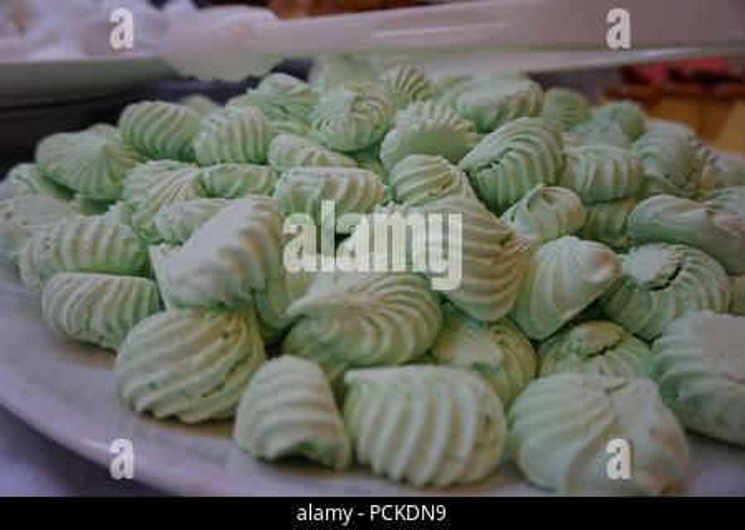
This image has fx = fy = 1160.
Prompt: please estimate depth for the swirled meringue cookie at x=591, y=433
Response: Roughly 26.0cm

Prompt: longest dimension the swirled meringue cookie at x=591, y=433
Response: Roughly 4.0cm

